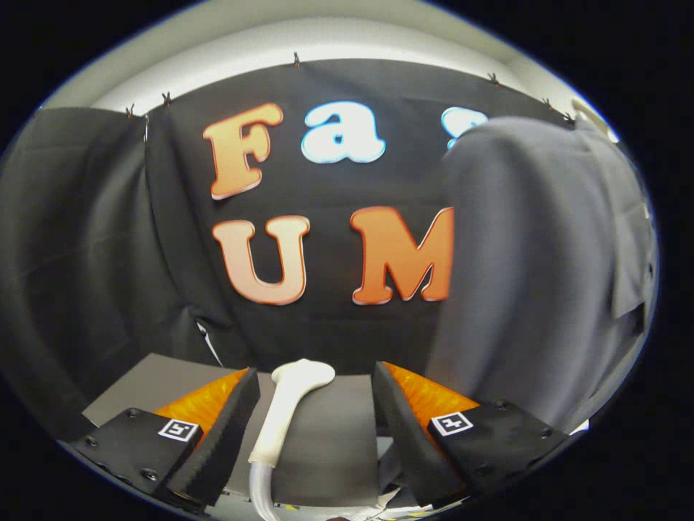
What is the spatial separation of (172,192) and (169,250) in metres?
0.273

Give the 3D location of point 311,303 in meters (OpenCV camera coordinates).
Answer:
(-0.119, 0.166, 0.779)

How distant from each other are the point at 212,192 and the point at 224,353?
816 millimetres

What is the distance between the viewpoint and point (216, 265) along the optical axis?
80.3 cm

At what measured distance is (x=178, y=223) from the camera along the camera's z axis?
29.57 inches

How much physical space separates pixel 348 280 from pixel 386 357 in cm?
36.6

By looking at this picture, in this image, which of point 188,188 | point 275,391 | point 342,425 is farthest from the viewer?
point 188,188

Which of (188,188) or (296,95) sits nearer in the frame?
(296,95)

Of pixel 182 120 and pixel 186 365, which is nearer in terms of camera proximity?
pixel 186 365

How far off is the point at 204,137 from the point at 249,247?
0.538 metres

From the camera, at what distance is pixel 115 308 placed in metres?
0.496

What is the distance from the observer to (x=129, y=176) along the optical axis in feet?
1.834

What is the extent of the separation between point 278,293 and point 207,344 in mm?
523

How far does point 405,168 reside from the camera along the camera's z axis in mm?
677

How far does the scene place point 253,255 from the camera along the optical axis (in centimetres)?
76.6

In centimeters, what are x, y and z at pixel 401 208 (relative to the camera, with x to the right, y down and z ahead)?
(16.6, -17.7, 68.4)

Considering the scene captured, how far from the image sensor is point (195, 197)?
73.0cm

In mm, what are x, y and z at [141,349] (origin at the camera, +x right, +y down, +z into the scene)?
(-750, 379, 565)

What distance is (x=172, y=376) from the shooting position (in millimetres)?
341

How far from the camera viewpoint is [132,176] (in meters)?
0.576

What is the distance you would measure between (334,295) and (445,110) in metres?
0.853

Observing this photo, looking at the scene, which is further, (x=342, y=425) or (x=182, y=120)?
(x=182, y=120)

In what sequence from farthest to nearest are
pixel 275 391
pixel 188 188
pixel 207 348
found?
pixel 207 348
pixel 188 188
pixel 275 391
